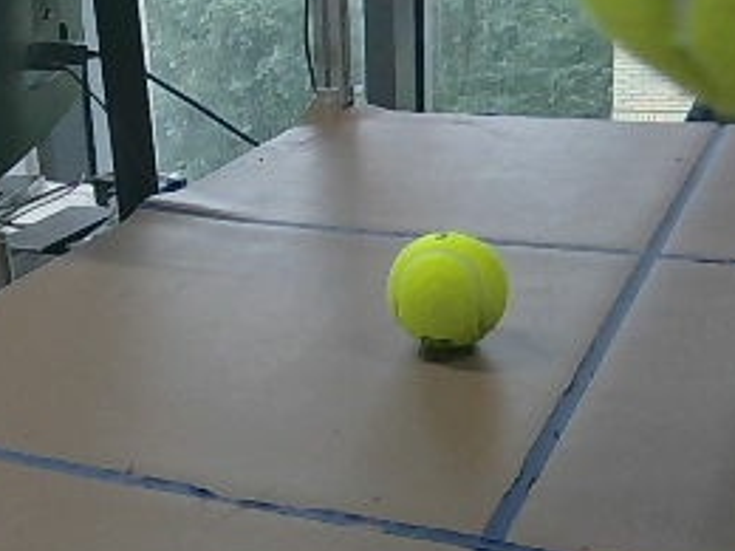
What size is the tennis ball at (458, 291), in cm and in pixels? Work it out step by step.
Physical span ≈ 6.6 cm
Endpoints: (388, 291), (507, 291)
Span in the image = 507 - 388 = 119 px
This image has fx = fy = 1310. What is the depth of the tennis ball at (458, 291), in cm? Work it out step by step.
Distance = focal length * physical span / span in the image = 1310 * 6.6 / 119 = 72.7 cm
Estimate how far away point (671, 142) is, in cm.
119.9
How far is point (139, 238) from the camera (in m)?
1.012
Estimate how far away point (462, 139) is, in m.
1.251
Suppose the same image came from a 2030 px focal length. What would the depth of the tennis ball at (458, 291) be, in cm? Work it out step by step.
Distance = focal length * physical span / span in the image = 2030 * 6.6 / 119 = 112.6 cm
